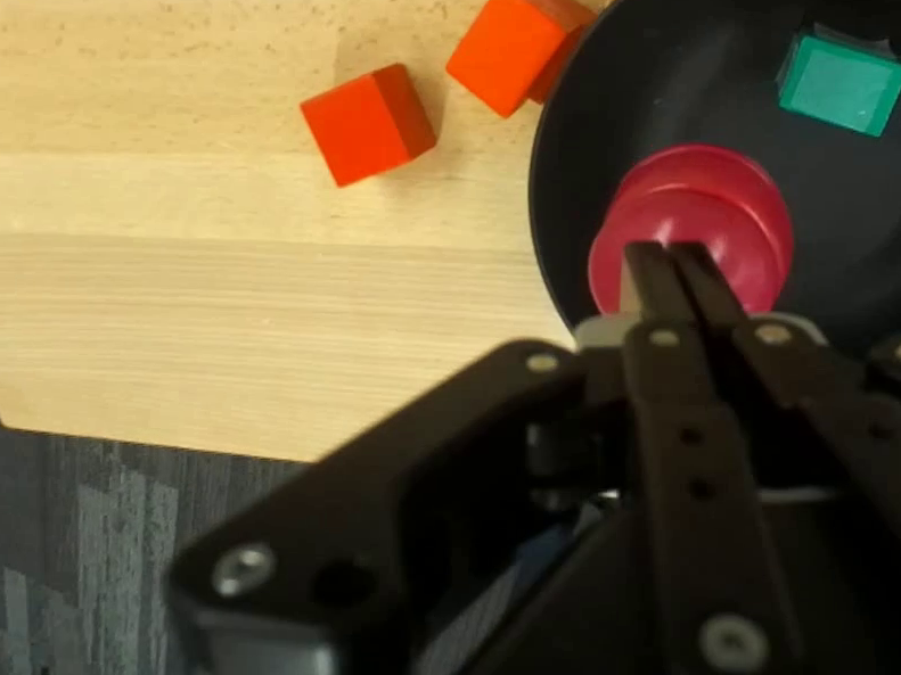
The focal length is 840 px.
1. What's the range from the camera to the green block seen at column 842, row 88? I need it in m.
Along the camera's viewing axis, the green block seen at column 842, row 88 is 0.267 meters out.
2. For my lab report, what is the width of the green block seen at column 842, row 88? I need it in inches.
The green block seen at column 842, row 88 is roughly 0.9 inches across.
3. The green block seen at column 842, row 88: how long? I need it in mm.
The length of the green block seen at column 842, row 88 is about 36 millimeters.
